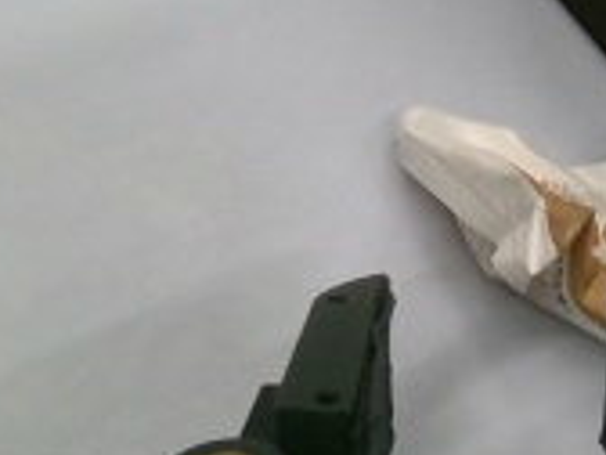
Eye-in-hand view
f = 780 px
(1) i need the depth for the surface at (312, 16)
Solution: 0.156 metres
(2) Checking: how far is the surface at (366, 344) from my camera right now?
Solution: 0.083 metres
(3) what is distance of the surface at (37, 384) to the camera
Solution: 0.128 metres
(4) the surface at (524, 63) further than 0.1 metres from cam
Solution: yes
(5) What's the z-distance of the surface at (239, 287) from the camera?
Solution: 0.134 metres
(6) distance camera the surface at (250, 70)
Solution: 0.151 metres
(7) Checking: how far is the surface at (247, 128) from my camera right now?
Solution: 0.146 metres
